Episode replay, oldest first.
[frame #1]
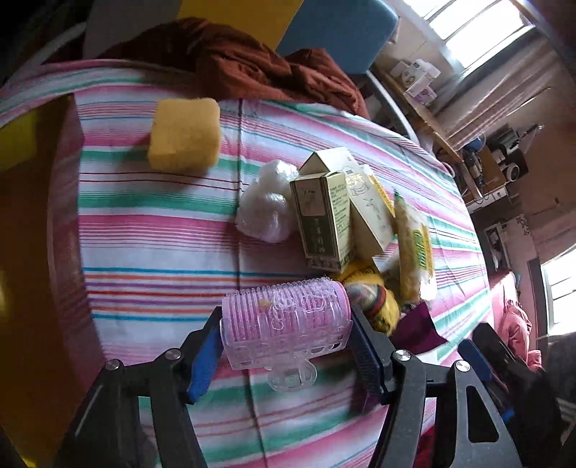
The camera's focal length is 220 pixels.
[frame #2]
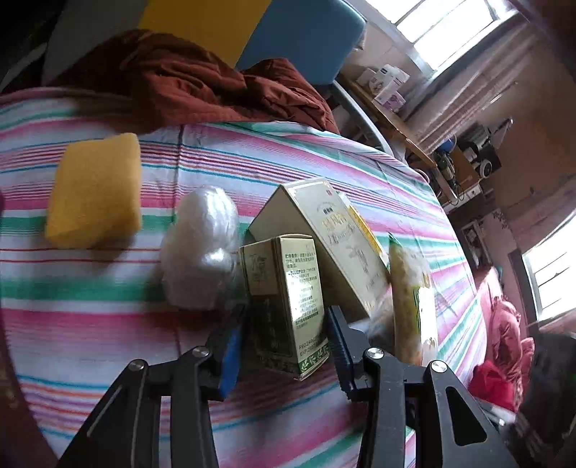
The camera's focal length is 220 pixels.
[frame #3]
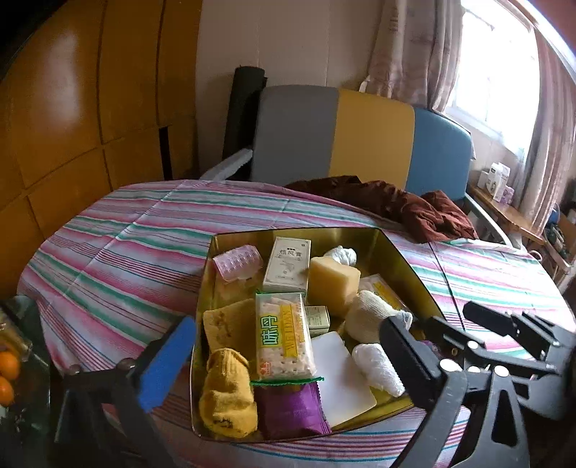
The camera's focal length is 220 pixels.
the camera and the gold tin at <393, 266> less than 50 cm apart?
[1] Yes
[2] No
[1] Yes
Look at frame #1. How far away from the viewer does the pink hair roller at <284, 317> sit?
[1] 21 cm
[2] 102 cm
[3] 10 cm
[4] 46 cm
[3] 10 cm
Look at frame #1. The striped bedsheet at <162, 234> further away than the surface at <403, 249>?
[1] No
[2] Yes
[1] No
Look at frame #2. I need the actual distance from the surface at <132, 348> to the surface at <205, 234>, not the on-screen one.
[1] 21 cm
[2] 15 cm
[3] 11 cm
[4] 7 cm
[4] 7 cm
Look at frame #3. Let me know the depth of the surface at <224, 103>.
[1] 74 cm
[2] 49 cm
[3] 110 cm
[3] 110 cm
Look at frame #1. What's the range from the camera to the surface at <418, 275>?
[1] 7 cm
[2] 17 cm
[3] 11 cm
[2] 17 cm
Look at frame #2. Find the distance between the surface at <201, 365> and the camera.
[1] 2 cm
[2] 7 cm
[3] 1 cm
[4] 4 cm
[2] 7 cm
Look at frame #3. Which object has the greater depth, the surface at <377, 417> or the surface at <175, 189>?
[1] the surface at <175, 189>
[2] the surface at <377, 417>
[1] the surface at <175, 189>
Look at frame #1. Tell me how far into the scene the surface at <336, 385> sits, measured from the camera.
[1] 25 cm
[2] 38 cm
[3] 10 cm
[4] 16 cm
[4] 16 cm
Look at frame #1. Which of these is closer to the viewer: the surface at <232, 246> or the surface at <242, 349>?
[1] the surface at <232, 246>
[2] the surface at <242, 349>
[2] the surface at <242, 349>
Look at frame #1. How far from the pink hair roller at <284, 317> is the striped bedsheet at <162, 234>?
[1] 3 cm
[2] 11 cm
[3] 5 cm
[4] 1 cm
[2] 11 cm
